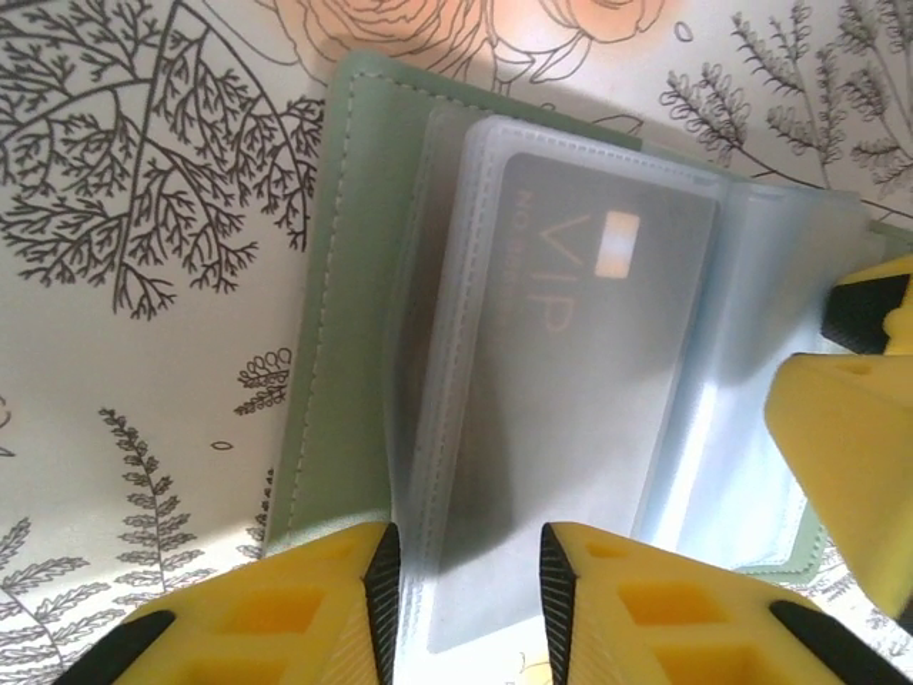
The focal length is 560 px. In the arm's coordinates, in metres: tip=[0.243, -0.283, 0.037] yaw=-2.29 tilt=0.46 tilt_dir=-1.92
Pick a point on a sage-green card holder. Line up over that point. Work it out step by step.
Sage-green card holder: at (335, 286)
Spot straight below the gripper: (455, 524)
Error right in the picture ≈ -0.016 m
Error up in the picture ≈ 0.042 m
Picture right, in the arm's axes = (cos(yaw), sin(yaw)) = (cos(-2.29), sin(-2.29)) = (-0.659, -0.752)
Picture up, in the arm's axes = (-sin(yaw), cos(yaw)) = (0.752, -0.659)
Move = error right * picture right + error up * picture up = -0.016 * (-0.659, -0.752) + 0.042 * (0.752, -0.659) = (0.042, -0.016) m
Target = tip + move = (0.243, -0.283) + (0.042, -0.016) = (0.285, -0.299) m
Distance to move = sqrt(0.042^2 + (-0.016)^2) = 0.045 m
Lined up already (within 0.02 m)? 0.045 >= 0.02, so no
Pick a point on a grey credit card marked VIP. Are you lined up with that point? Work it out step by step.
Grey credit card marked VIP: at (599, 344)
Spot straight below the gripper: (455, 524)
Error right in the picture ≈ 0.032 m
Error up in the picture ≈ 0.029 m
Picture right, in the arm's axes = (cos(yaw), sin(yaw)) = (cos(-2.29), sin(-2.29)) = (-0.659, -0.752)
Picture up, in the arm's axes = (-sin(yaw), cos(yaw)) = (0.752, -0.659)
Move = error right * picture right + error up * picture up = 0.032 * (-0.659, -0.752) + 0.029 * (0.752, -0.659) = (0.001, -0.043) m
Target = tip + move = (0.243, -0.283) + (0.001, -0.043) = (0.244, -0.326) m
Distance to move = sqrt(0.001^2 + (-0.043)^2) = 0.043 m
Lined up (within 0.02 m)? 0.043 >= 0.02, so no
